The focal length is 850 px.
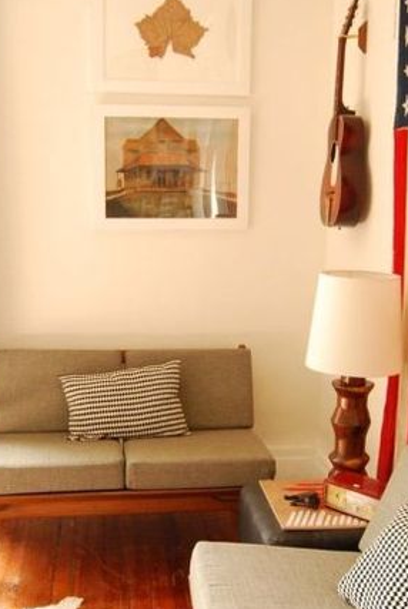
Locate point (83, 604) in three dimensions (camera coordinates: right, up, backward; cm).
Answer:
(-45, -112, -313)

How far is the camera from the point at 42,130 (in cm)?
398

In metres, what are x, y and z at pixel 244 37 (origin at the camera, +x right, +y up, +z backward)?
(0.19, 1.24, -3.99)

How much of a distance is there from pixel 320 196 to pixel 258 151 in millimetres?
389

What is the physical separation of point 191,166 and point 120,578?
1904 mm

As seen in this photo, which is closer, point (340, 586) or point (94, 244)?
point (340, 586)

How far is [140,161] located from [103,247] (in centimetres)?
44

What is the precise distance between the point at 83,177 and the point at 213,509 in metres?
1.66

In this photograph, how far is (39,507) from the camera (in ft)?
11.1

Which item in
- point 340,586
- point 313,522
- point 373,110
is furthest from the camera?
point 373,110

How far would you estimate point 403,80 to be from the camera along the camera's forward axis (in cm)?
305

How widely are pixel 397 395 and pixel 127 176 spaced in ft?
5.49

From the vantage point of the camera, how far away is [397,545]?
7.11ft

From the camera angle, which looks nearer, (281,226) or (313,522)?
(313,522)

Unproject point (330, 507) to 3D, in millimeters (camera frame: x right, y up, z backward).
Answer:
(436, -699, -2885)

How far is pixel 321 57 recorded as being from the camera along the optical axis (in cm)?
409

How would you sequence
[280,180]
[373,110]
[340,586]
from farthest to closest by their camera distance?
[280,180]
[373,110]
[340,586]

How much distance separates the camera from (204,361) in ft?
13.0

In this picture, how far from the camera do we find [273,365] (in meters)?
4.28

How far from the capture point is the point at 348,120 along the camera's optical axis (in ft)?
11.6

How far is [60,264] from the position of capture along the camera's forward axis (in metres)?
4.07

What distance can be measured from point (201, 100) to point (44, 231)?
966 millimetres
